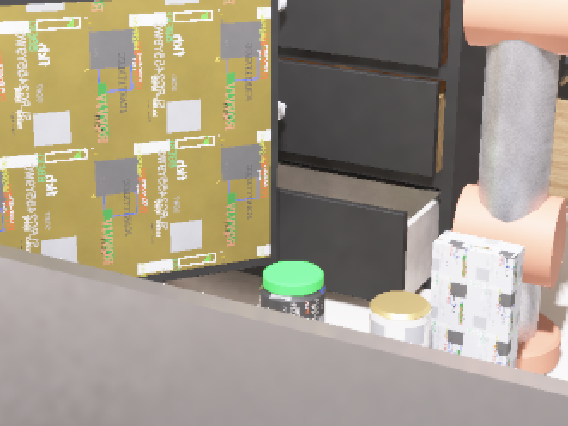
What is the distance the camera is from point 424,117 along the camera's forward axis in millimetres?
1461

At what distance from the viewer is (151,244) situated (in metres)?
1.375

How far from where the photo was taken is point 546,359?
132.4 cm

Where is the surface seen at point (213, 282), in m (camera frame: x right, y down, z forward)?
(-0.094, 0.093, 1.574)

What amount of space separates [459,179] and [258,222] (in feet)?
0.920

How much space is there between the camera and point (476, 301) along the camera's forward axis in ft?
4.029

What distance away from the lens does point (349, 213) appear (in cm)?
145.2

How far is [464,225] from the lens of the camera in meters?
1.294

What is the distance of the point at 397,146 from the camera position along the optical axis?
4.899 ft

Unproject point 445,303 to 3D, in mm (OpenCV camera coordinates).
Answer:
(174, 98, 1247)

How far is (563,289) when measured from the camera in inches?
61.10

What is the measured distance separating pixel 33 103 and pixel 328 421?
0.577m

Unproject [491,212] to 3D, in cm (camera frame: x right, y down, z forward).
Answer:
(23.3, -0.1, 128.6)

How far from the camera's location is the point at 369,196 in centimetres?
160.9
